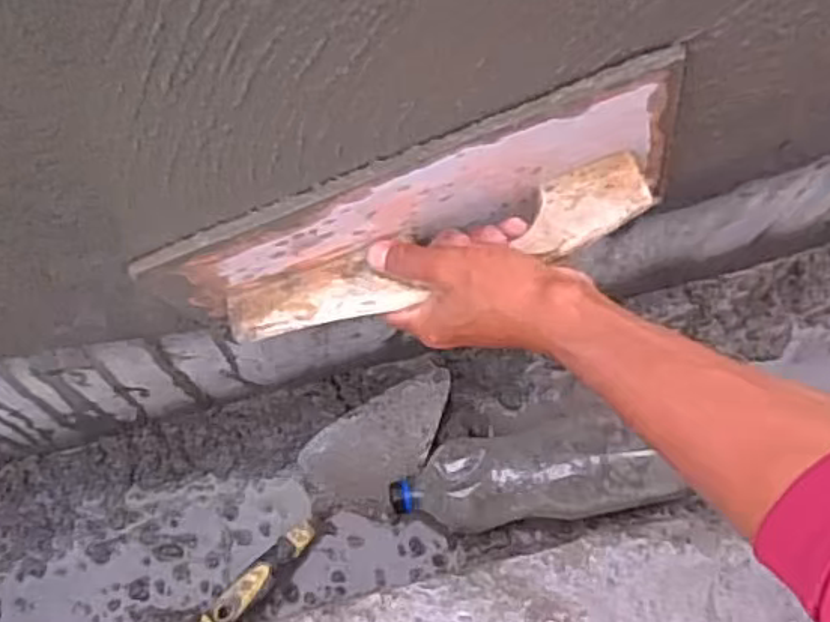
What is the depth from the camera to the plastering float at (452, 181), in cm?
52.8
